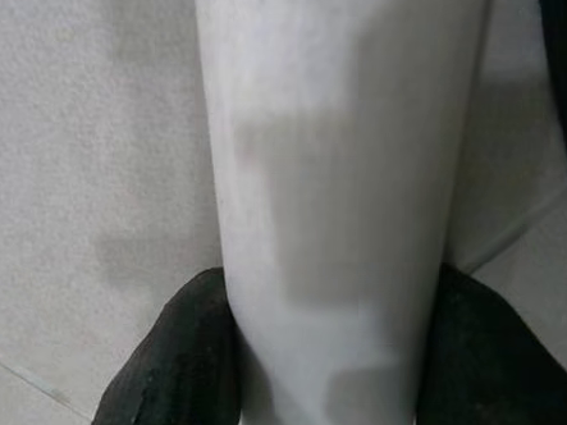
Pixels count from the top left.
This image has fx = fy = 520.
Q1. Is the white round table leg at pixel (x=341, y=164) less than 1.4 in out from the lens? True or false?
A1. False

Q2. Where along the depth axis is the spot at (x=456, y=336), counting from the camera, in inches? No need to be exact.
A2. 3 in

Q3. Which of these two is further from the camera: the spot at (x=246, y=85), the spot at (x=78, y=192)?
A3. The spot at (x=78, y=192)

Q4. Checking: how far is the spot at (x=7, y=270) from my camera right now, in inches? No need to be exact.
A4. 4 in

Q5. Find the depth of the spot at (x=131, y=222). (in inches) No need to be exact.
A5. 4 in

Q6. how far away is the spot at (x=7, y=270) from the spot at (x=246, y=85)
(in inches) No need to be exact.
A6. 3 in

